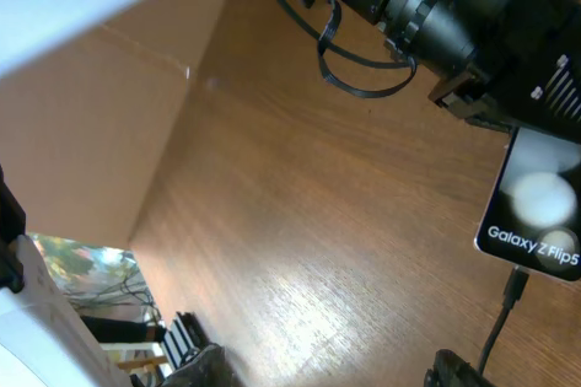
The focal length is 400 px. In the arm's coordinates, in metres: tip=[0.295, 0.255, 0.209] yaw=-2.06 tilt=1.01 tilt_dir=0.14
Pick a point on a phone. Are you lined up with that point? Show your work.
Phone: pixel (553, 195)
Where the gripper would land, going straight down: (575, 361)
Gap right in the image ~ 0.016 m (as if seen from straight overhead; perspective puts the point's pixel left of the landing spot)
Gap up in the image ~ 0.089 m
Image right, in the arm's axes = (cos(yaw), sin(yaw)) = (cos(-2.06), sin(-2.06)) = (-0.470, -0.883)
Image up, in the arm's axes = (-sin(yaw), cos(yaw)) = (0.883, -0.470)
Move = gap right * image right + gap up * image up = 0.016 * (-0.470, -0.883) + 0.089 * (0.883, -0.470) = (0.071, -0.056) m
Goal = tip + move = (0.295, 0.255) + (0.071, -0.056) = (0.366, 0.199) m
Length of the move = sqrt(0.071**2 + (-0.056)**2) = 0.090 m
Lined up (within 0.02 m)? 0.090 >= 0.02, so no
